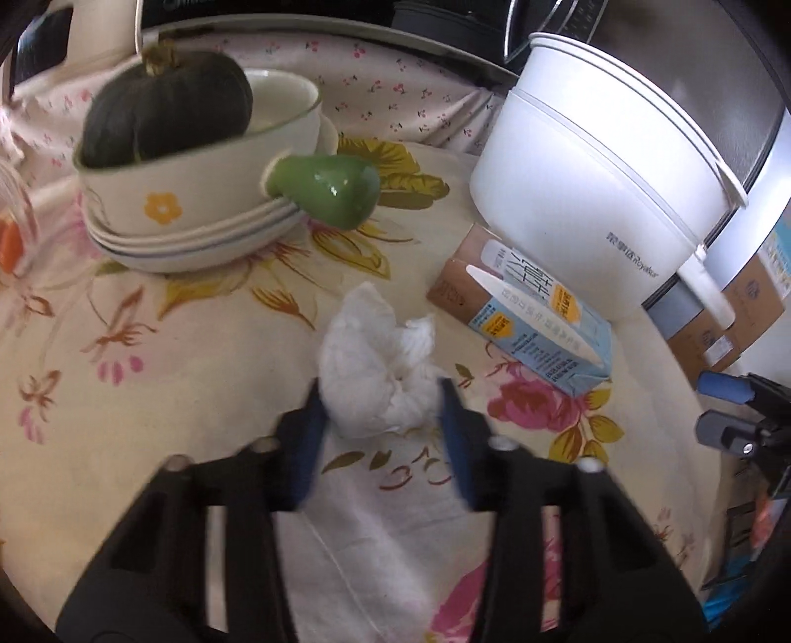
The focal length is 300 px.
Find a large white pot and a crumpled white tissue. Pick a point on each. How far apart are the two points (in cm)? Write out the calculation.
Large white pot: at (602, 183), depth ≈ 13.7 cm
Crumpled white tissue: at (375, 366), depth ≈ 10.3 cm
Gap across the image ≈ 16.7 cm
Depth gap = 13.7 − 10.3 = 3.4 cm
Distance = √(gap across the image² + depth gap²) = √(16.7² + 3.4²) = 17.0 cm
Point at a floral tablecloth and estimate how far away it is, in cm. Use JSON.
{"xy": [148, 376], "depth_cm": 10.5}
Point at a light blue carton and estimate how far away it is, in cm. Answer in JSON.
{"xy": [539, 316], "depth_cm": 14.3}
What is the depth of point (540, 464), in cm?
6.6
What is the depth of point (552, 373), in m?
0.157
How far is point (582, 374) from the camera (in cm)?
14.5
